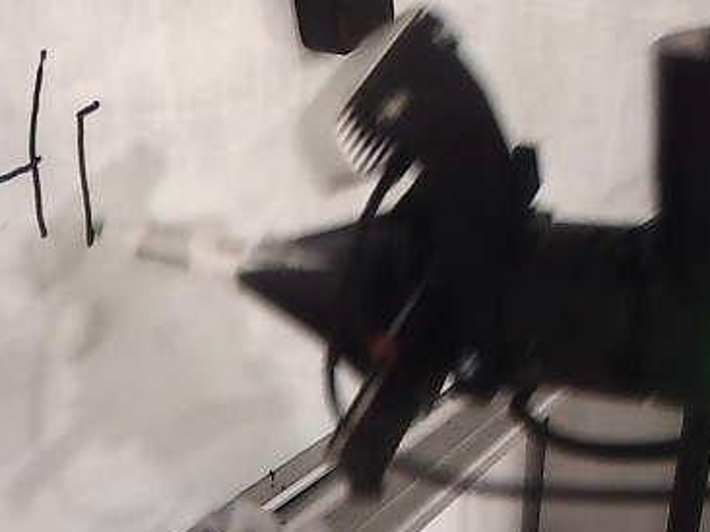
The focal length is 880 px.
Judging by depth only, is the spot at <573, 268> nearer to the viewer than the metal tray at <423, 482>? Yes or no? -> yes
Guess how far the spot at <371, 466> is from the lens. In cm, please. -> 26.0cm
How far from the camera would you say the spot at <16, 523> is? In cm, please. -> 41.2cm
